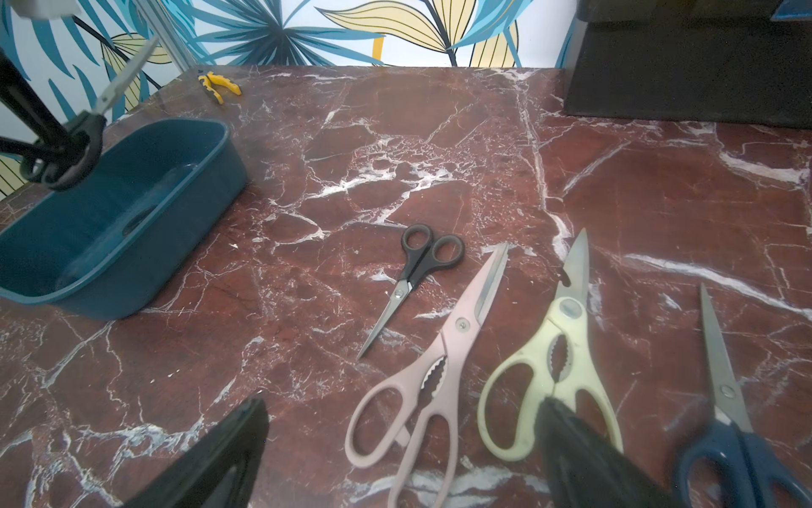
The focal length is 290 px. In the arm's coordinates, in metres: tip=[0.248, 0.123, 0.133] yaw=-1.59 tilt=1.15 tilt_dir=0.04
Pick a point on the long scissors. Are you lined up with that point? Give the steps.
Long scissors: at (565, 320)
Where the gripper would land if lowered vertically: (423, 457)
Offset right in the picture ≈ 0.113 m
Offset up in the picture ≈ 0.079 m
Picture right, in the arm's axes = (cos(yaw), sin(yaw)) = (cos(-1.59), sin(-1.59)) = (-0.019, -1.000)
Picture up, in the arm's axes = (-sin(yaw), cos(yaw)) = (1.000, -0.019)
Move = offset right × picture right + offset up × picture up = 0.113 × (-0.019, -1.000) + 0.079 × (1.000, -0.019) = (0.077, -0.115) m
New position = tip + move = (0.248, 0.123) + (0.077, -0.115) = (0.325, 0.008) m
Length of the move = √(0.077² + (-0.115)²) = 0.138 m
Lined up (within 0.02 m)? 0.138 ≥ 0.02, so no
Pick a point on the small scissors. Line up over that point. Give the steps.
Small scissors: at (424, 263)
Where the gripper would land if lowered vertically: (423, 457)
Offset right in the picture ≈ 0.008 m
Offset up in the picture ≈ 0.139 m
Picture right, in the arm's axes = (cos(yaw), sin(yaw)) = (cos(-1.59), sin(-1.59)) = (-0.019, -1.000)
Picture up, in the arm's axes = (-sin(yaw), cos(yaw)) = (1.000, -0.019)
Move = offset right × picture right + offset up × picture up = 0.008 × (-0.019, -1.000) + 0.139 × (1.000, -0.019) = (0.139, -0.011) m
New position = tip + move = (0.248, 0.123) + (0.139, -0.011) = (0.387, 0.112) m
Length of the move = √(0.139² + (-0.011)²) = 0.139 m
Lined up before moving (within 0.02 m)? 0.139 ≥ 0.02, so no
